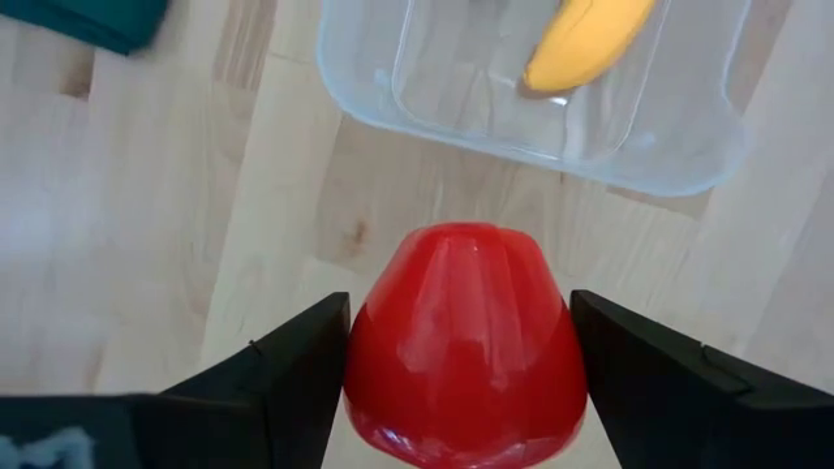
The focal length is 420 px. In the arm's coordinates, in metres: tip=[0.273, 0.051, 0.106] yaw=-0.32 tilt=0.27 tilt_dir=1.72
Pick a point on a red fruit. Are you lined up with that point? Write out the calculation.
Red fruit: pixel (464, 379)
Where the gripper would land: (460, 308)
Gap right in the image ≈ 0.003 m
Gap up in the image ≈ -0.004 m
Image right, in the arm's axes = (cos(yaw), sin(yaw)) = (cos(-0.32), sin(-0.32)) = (0.949, -0.315)
Image up, in the arm's axes = (-sin(yaw), cos(yaw)) = (0.315, 0.949)
Move = gap right · image right + gap up · image up = 0.003 · (0.949, -0.315) + (-0.004) · (0.315, 0.949) = (0.002, -0.005) m
New position = tip + move = (0.273, 0.051) + (0.002, -0.005) = (0.275, 0.046) m
Distance to move = √(0.002² + (-0.005)²) = 0.005 m
Lined up (within 0.02 m)? 0.005 < 0.02, so yes
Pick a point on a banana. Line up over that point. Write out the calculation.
Banana: pixel (594, 26)
Where the gripper would land: (460, 308)
Gap right in the image ≈ 0.049 m
Gap up in the image ≈ 0.095 m
Image right, in the arm's axes = (cos(yaw), sin(yaw)) = (cos(-0.32), sin(-0.32)) = (0.949, -0.315)
Image up, in the arm's axes = (-sin(yaw), cos(yaw)) = (0.315, 0.949)
Move = gap right · image right + gap up · image up = 0.049 · (0.949, -0.315) + 0.095 · (0.315, 0.949) = (0.076, 0.075) m
New position = tip + move = (0.273, 0.051) + (0.076, 0.075) = (0.349, 0.126) m
Distance to move = √(0.076² + 0.075²) = 0.107 m
Already lined up (within 0.02 m)? 0.107 ≥ 0.02, so no
